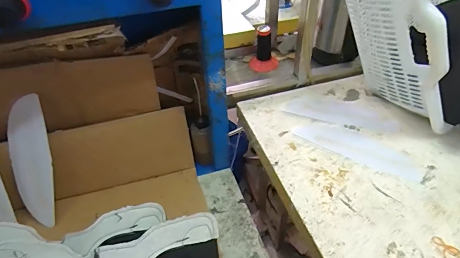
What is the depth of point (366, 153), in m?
0.57
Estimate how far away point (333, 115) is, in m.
0.65
